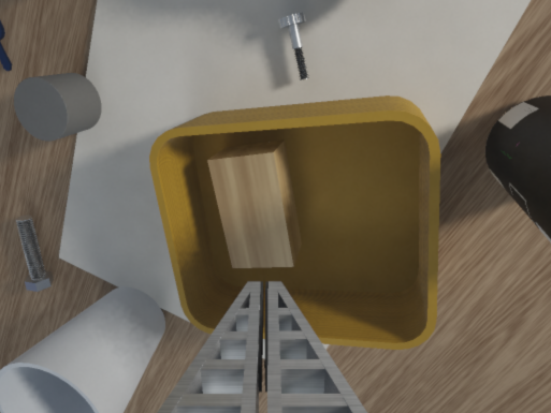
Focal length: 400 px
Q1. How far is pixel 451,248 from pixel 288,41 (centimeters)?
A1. Roughly 16.0cm in a straight line.

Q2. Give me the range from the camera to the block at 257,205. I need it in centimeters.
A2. Somewhere near 23.2cm.

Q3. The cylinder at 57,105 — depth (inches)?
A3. It's about 9.3in away.

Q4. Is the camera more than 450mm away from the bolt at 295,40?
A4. No

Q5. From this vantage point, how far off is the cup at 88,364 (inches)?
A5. About 9.6in from the camera.

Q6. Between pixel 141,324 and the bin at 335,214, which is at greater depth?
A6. The more distant is pixel 141,324.

